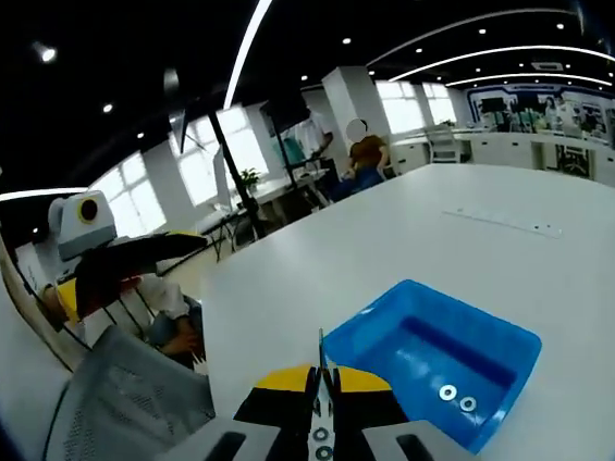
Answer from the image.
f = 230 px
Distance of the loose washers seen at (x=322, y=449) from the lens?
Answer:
approximately 13 centimetres
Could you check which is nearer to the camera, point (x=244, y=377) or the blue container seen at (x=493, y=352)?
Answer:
the blue container seen at (x=493, y=352)
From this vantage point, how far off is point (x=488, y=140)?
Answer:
approximately 174 centimetres
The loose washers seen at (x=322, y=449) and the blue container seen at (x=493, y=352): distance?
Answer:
approximately 18 centimetres
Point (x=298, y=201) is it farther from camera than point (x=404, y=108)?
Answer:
nope
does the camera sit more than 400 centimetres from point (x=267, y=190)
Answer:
nope
